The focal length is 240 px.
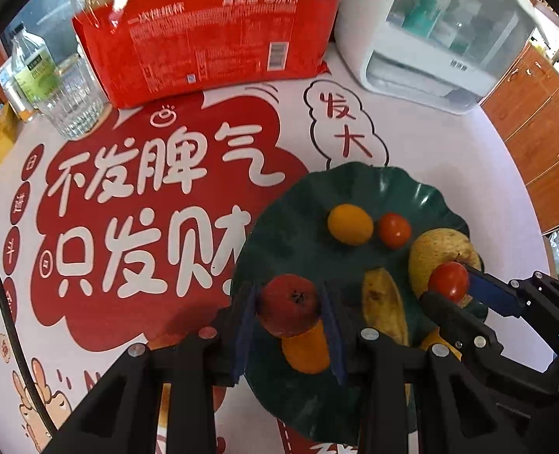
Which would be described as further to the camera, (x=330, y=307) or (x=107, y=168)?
(x=107, y=168)

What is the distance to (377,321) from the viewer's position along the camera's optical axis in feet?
0.47

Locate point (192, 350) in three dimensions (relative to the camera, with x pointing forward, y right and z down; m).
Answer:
(0.068, -0.029, 0.041)

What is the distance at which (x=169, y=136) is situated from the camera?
8.75 inches

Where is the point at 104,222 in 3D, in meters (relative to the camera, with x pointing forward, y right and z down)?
(0.184, -0.167, -0.005)

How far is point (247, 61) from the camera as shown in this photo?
0.22 metres

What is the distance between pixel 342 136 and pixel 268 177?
9.9 centimetres

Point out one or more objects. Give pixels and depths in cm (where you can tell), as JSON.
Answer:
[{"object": "bottle", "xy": [29, 70]}, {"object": "red apple", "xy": [288, 303], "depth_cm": 10.9}, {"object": "glass", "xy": [72, 105]}, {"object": "dark green scalloped plate", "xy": [364, 187], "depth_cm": 19.8}, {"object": "banana", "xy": [383, 303], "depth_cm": 14.4}]

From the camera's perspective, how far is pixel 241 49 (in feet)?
0.67

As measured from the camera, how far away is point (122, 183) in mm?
199

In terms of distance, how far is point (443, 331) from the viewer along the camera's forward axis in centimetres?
9.6

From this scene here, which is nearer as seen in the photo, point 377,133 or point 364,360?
point 364,360

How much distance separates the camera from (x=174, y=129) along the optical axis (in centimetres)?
22.6

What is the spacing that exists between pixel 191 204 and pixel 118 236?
7.6 cm

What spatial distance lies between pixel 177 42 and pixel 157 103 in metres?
0.09

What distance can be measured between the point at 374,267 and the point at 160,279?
0.577ft

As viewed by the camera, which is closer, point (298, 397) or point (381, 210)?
point (298, 397)

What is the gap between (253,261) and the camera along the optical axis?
0.16 metres
